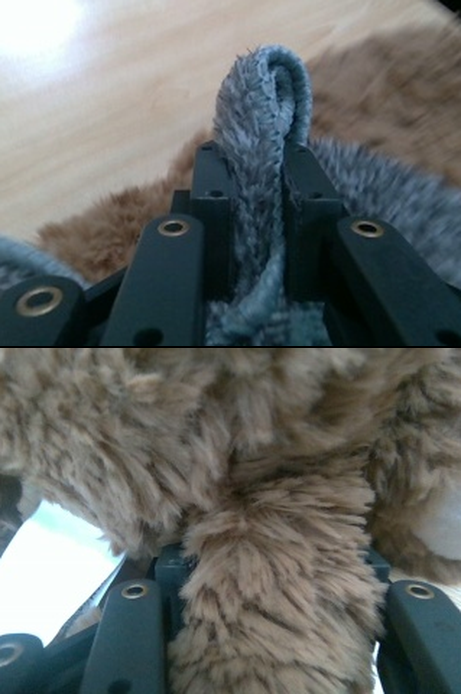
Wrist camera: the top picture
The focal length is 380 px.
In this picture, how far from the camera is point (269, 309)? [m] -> 0.087 m
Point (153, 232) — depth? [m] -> 0.075 m
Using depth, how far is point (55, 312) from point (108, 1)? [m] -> 0.316 m
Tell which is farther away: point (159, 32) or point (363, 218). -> point (159, 32)
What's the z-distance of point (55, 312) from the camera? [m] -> 0.057 m
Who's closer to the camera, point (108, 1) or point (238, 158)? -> point (238, 158)
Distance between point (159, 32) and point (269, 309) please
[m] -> 0.274 m
